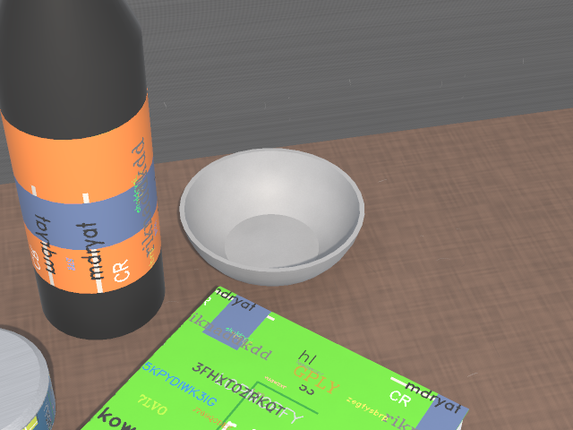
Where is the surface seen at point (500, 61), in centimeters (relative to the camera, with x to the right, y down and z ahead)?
(21.2, -15.3, 102.2)

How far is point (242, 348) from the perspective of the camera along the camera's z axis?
568mm

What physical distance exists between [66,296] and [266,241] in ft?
0.464

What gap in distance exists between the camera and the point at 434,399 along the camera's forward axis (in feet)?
1.785

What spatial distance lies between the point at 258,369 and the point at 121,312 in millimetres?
94

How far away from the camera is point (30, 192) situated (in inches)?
21.24

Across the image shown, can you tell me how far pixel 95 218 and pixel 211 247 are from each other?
4.80 inches

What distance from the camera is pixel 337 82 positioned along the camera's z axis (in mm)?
993

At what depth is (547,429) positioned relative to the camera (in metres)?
0.566

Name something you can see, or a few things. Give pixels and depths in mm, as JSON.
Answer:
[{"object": "bowl", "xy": [271, 215], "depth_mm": 685}]

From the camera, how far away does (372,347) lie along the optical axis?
0.607 meters

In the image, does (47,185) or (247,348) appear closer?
(47,185)

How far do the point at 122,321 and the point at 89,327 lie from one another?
0.019 meters

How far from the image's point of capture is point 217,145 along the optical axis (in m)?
1.010

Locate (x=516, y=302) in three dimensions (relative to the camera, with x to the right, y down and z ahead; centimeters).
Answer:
(14.2, 5.4, 63.6)

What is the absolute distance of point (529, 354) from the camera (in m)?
0.605

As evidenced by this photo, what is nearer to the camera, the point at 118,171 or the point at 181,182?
the point at 118,171

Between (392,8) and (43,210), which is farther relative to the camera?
(392,8)
